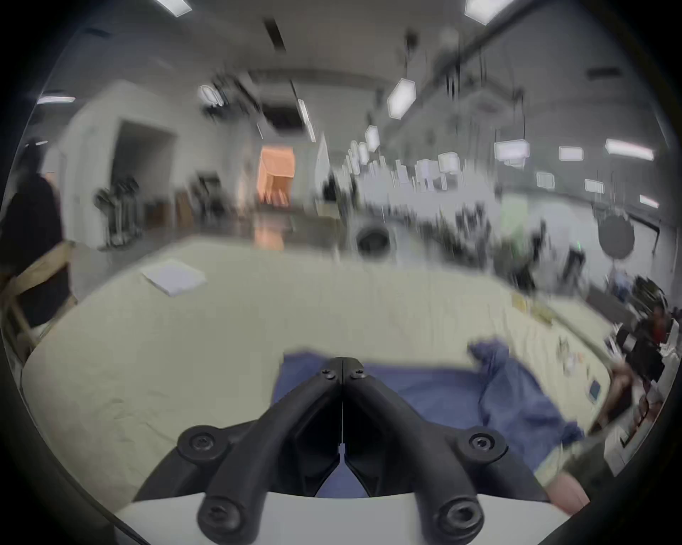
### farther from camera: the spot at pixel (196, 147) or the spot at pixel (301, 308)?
the spot at pixel (196, 147)

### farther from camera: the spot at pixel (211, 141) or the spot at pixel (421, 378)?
the spot at pixel (211, 141)

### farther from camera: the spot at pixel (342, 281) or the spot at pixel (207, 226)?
the spot at pixel (207, 226)

